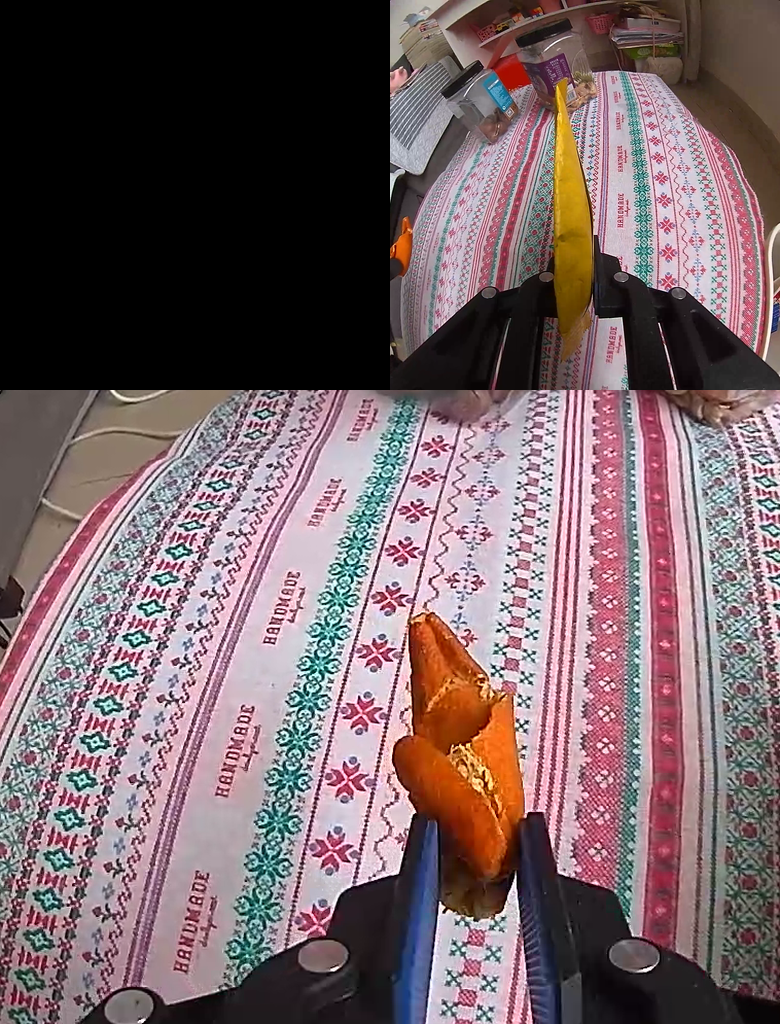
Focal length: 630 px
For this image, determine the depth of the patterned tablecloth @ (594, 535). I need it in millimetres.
299 mm
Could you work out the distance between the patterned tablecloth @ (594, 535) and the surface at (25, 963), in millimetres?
332 mm
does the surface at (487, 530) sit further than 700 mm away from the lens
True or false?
false
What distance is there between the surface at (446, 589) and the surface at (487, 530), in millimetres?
41 mm
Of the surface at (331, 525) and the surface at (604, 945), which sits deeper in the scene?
the surface at (331, 525)
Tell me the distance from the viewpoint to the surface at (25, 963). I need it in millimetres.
220 mm
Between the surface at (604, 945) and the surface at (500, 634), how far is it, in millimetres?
203 mm
